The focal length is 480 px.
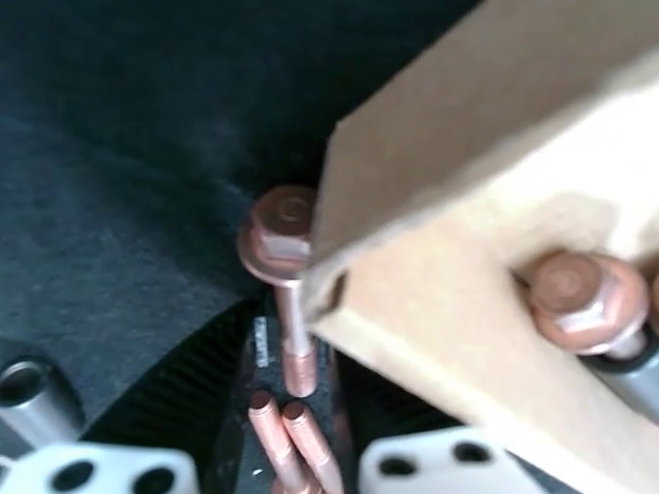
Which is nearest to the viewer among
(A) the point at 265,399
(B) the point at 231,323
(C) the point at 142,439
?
(C) the point at 142,439

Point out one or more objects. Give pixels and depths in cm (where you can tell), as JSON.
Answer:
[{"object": "copper bolt", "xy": [279, 269], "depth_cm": 10.0}, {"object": "box wall", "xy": [457, 309]}]

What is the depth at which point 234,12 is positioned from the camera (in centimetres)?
8.1

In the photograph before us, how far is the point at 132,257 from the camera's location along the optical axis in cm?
12.1

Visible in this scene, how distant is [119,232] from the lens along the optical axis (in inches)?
4.57

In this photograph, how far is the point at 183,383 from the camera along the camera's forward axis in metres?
0.093

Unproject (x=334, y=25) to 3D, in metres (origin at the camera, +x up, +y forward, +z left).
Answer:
(0.038, 0.081, -0.001)

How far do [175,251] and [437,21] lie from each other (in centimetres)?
7.8

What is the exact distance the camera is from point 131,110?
9.5cm

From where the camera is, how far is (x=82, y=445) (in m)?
0.077

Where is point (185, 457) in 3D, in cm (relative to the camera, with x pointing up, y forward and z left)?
(-3.3, 7.6, 2.3)

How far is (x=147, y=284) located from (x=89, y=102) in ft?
0.164

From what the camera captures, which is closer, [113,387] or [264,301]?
[264,301]

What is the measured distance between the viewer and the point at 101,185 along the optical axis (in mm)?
108

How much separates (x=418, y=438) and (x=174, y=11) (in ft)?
0.276

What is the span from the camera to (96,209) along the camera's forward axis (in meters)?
0.112

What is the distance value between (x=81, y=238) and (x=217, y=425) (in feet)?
0.209

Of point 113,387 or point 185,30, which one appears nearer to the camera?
point 185,30
